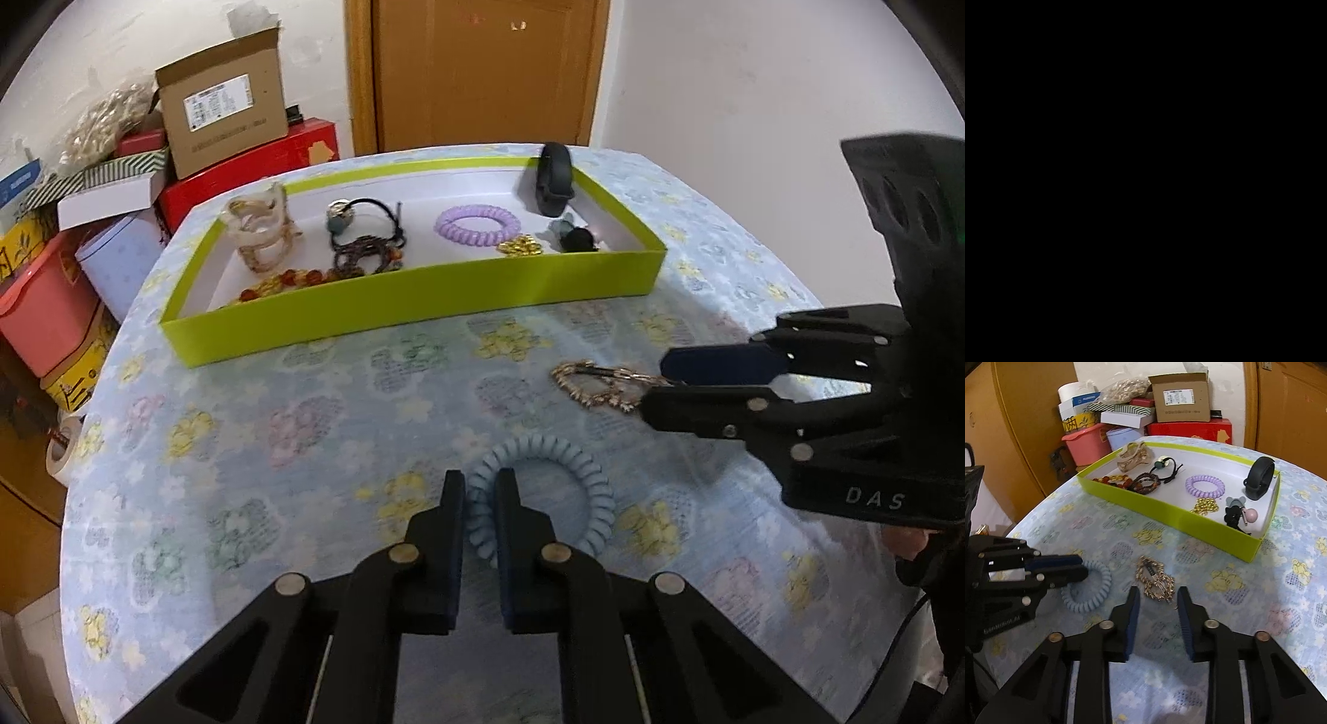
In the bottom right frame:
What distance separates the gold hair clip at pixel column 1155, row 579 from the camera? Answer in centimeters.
Roughly 14.4 cm

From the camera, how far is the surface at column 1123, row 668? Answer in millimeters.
Roughly 100 mm

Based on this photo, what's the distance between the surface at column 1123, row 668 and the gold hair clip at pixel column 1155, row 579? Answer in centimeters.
Roughly 7.9 cm

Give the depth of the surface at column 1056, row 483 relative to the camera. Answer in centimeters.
Roughly 79.7 cm

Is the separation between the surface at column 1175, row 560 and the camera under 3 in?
No

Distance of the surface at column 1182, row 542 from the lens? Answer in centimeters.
Roughly 16.4 cm

